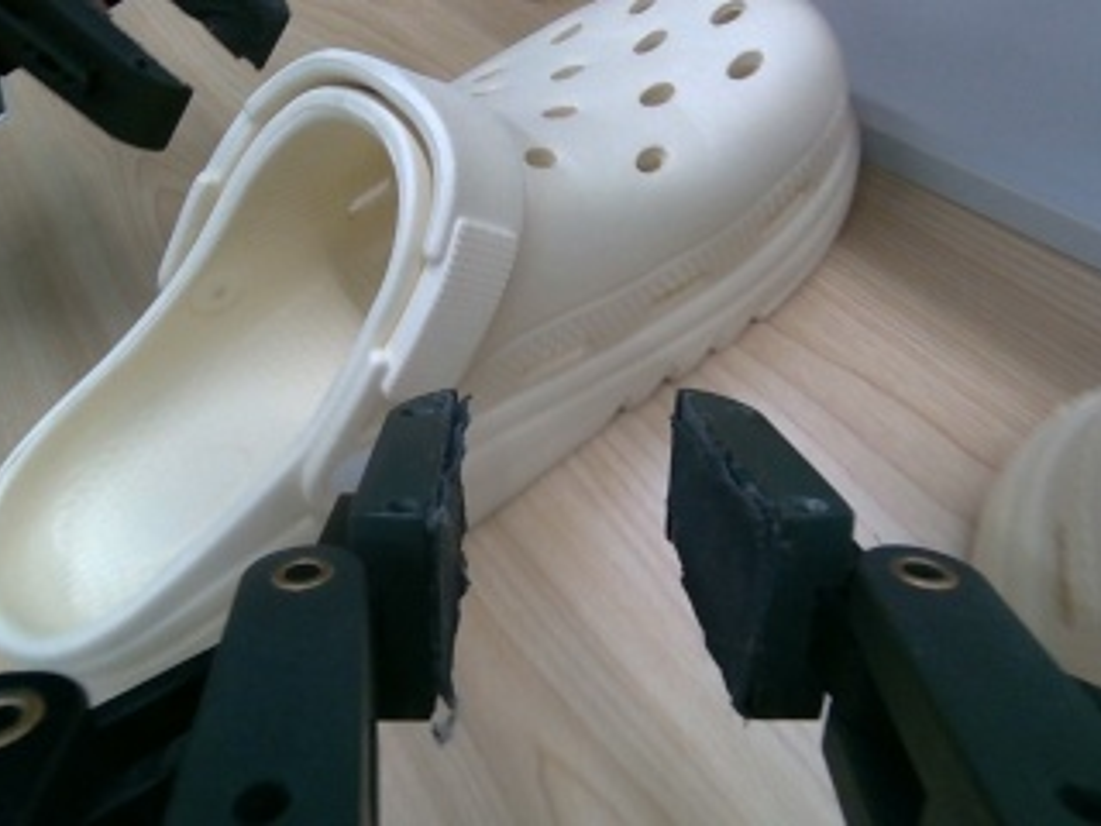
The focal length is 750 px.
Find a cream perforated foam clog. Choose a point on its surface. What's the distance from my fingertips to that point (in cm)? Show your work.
Where the fingertips would meet: at (566, 469), depth ≈ 11.2 cm
Cream perforated foam clog: at (507, 232), depth ≈ 14.2 cm
Forward = object depth − fingertip depth = 14.2 − 11.2 = 3.0 cm
Right of the fingertips ≈ -0.9 cm
Down from the fingertips ≈ -4.3 cm
Straight-line distance = √(forward² + right² + down²) = √(3.0² + (-0.9)² + (-4.3)²) = 5.3 cm
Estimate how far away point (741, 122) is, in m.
0.172
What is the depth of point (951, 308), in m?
0.202
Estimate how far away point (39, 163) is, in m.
0.351
